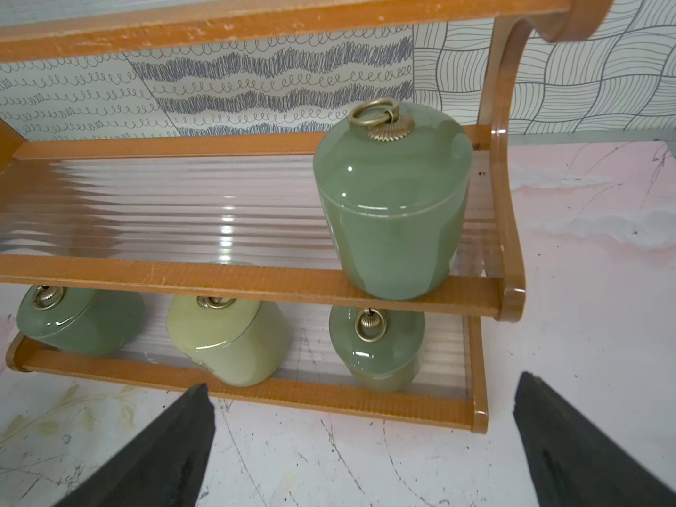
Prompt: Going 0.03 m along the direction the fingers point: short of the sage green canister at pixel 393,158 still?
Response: yes

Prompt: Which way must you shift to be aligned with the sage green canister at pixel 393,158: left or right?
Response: right

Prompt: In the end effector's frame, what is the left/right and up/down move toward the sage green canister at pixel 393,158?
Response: right by 0.012 m / up by 0.049 m

